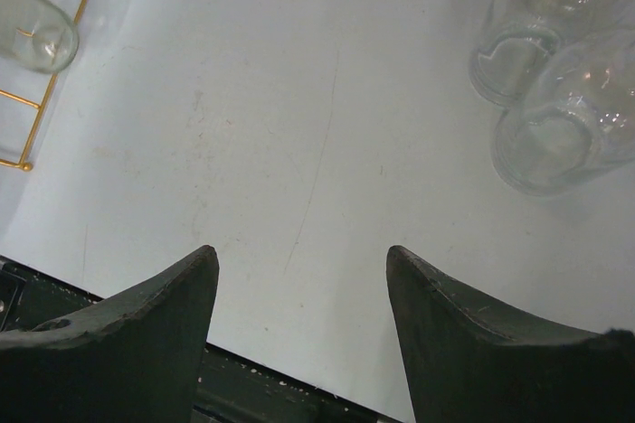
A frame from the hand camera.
Left or right of the gripper: the bottle at (590, 120)?
Relative to the end effector, the bottle at (590, 120) falls on the right.

Along the approach vector, what's the offset from the TCP to the bottle at (590, 120)? I need it in mm.
The bottle at (590, 120) lies ahead of the gripper tips, along the gripper axis, by 224 mm.

